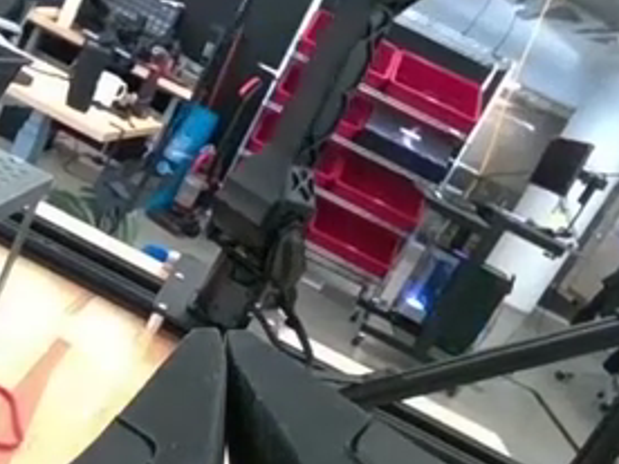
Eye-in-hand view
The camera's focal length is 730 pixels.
How far back from the lens is the spot at [380, 375]? Answer in meters.
around 0.70 m

Guess how far the spot at [454, 43] is from the lens. Answer in meters.
around 4.28 m

What distance is the spot at [182, 50] from the camera at? Answer in meters.
around 3.77 m

